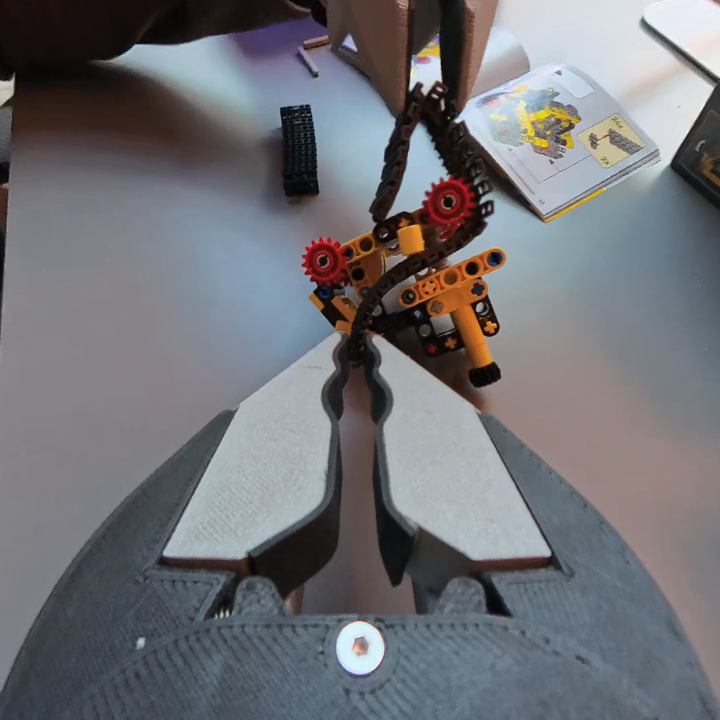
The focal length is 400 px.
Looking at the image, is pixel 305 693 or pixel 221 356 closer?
pixel 305 693

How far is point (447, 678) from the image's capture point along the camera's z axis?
0.046m

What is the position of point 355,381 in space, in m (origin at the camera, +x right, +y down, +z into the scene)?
(-0.002, 0.010, 0.187)

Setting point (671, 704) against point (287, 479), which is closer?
point (671, 704)

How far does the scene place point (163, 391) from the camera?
0.611 ft

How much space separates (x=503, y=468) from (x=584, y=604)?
0.027 metres

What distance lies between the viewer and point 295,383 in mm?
106

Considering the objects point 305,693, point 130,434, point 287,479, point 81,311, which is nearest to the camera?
point 305,693

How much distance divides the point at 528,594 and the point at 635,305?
0.195 metres

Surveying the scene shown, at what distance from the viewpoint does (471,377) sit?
0.163 metres

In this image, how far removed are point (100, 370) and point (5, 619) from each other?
103mm

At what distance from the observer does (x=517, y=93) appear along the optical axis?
0.267 metres

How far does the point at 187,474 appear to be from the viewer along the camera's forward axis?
7.7 cm

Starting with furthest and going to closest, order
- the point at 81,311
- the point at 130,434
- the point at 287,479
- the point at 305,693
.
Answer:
the point at 81,311 > the point at 130,434 > the point at 287,479 > the point at 305,693

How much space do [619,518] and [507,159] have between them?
0.671 feet

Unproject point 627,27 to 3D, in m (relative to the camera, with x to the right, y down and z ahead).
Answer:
(0.219, -0.272, 0.339)

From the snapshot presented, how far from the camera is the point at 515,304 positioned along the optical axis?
20.6 cm

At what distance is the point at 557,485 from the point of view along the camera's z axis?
0.252 feet

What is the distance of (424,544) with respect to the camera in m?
0.066

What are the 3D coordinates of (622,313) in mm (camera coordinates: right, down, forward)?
(132, -23, 202)

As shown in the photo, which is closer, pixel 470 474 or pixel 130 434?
pixel 470 474

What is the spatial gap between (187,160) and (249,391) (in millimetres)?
181

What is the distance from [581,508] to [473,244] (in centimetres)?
18.0
